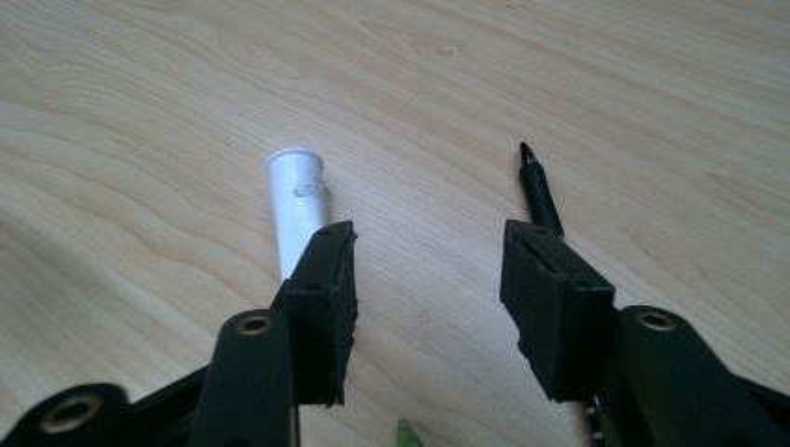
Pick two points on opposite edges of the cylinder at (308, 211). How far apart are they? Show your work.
True size ≈ 2.1 cm
Opposite edges: (275, 215), (327, 209)
Size in pixels = √((327 - 275)² + (215 - 209)²) = 52 px
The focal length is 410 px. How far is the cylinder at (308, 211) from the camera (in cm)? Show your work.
Distance = focal length · true size / size in pixels = 410 · 2.1 / 52 = 16.6 cm
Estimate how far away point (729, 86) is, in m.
0.23
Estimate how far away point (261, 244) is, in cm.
18.3
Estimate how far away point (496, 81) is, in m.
0.23
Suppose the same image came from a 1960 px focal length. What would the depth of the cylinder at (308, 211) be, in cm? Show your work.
Distance = focal length · true size / size in pixels = 1960 · 2.1 / 52 = 79.2 cm
